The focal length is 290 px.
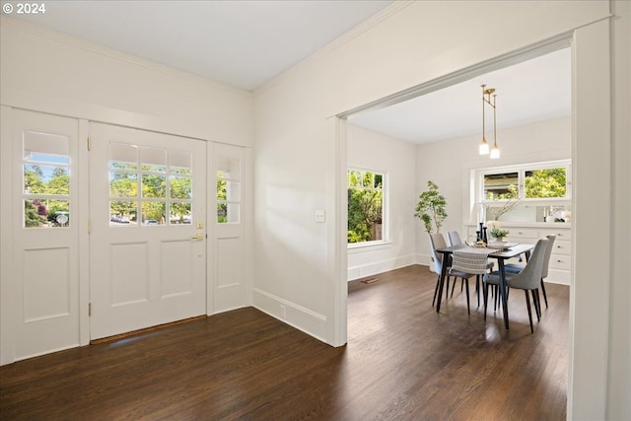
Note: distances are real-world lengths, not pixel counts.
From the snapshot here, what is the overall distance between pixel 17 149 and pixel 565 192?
23.3 ft

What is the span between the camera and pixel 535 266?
2955mm

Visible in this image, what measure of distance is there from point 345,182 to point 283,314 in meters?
1.62

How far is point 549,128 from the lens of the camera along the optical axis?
15.8 ft

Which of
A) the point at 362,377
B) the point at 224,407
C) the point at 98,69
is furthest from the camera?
the point at 98,69

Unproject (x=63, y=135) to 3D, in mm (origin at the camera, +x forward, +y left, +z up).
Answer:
(2539, 2220, 660)

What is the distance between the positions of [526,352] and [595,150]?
1951mm

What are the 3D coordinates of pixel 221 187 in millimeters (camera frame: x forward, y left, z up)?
(3506, 1146, 276)

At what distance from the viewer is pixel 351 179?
17.8 feet

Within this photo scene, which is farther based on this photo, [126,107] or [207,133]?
[207,133]

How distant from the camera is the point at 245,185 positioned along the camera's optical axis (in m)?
3.68

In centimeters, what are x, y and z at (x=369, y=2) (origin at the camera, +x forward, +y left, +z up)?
(213, -40, 154)

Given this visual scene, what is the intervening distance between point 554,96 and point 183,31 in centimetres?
449

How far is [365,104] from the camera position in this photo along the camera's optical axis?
237 centimetres

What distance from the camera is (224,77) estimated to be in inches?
130

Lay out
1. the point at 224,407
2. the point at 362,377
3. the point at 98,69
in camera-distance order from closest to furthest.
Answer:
the point at 224,407
the point at 362,377
the point at 98,69

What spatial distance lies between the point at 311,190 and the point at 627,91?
7.23 ft

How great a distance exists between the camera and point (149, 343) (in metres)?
2.65

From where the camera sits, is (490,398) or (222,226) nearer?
(490,398)

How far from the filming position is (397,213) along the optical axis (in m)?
6.20

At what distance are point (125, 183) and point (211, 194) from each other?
85cm

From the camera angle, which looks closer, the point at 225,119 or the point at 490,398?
the point at 490,398

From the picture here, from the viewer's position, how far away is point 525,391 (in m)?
1.95
